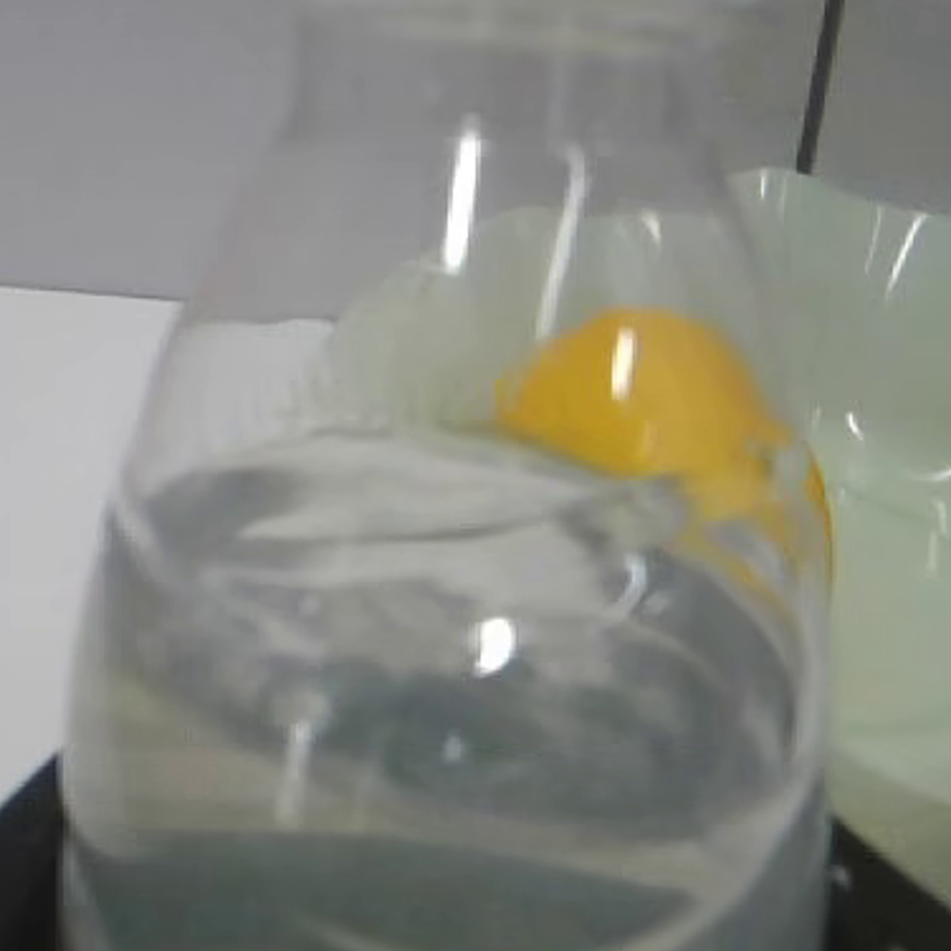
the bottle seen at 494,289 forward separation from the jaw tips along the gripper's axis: 10 inches.
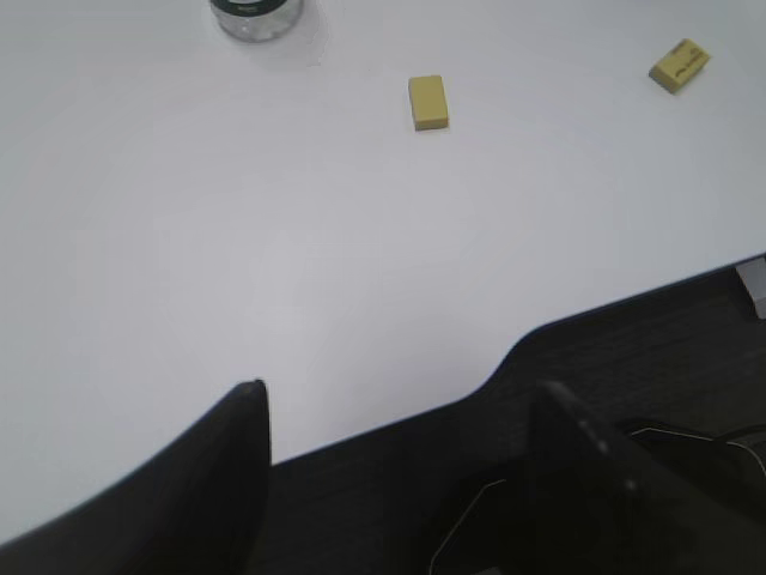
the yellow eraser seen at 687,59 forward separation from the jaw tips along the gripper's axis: 12 inches.
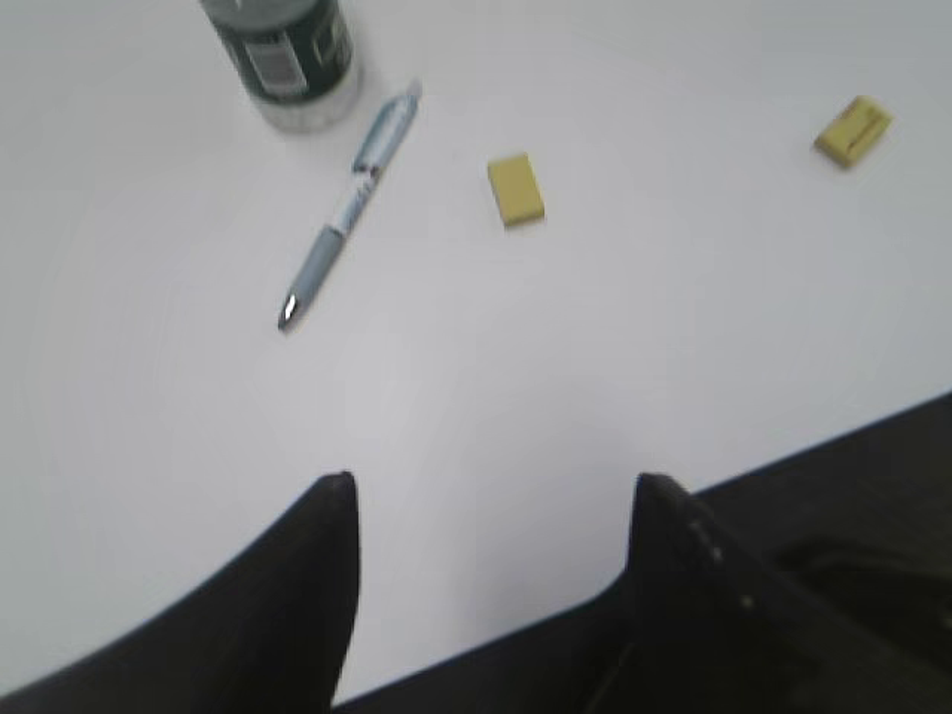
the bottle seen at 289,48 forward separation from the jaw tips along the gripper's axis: 10 inches.
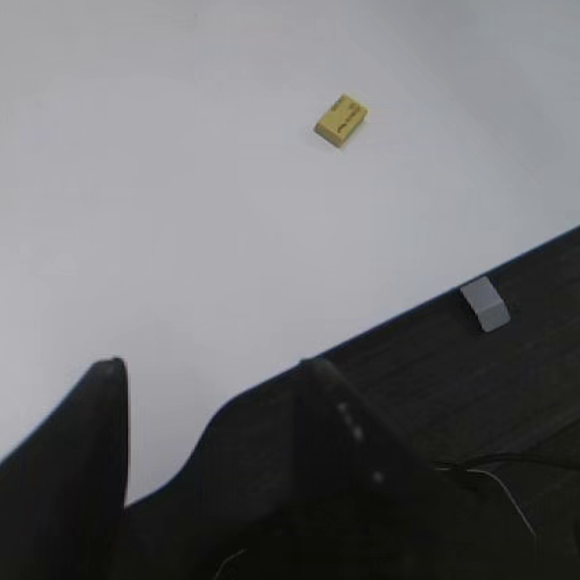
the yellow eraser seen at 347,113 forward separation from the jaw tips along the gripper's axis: 14 inches.
